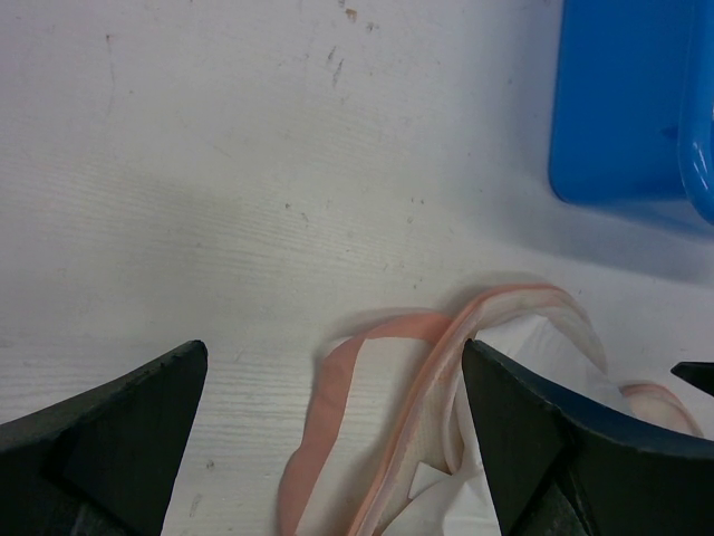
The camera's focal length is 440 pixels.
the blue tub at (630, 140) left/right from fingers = 177 millimeters right.
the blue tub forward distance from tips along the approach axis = 160 millimeters.
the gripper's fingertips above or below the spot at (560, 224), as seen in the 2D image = Below.
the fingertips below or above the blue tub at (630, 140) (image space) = Below.
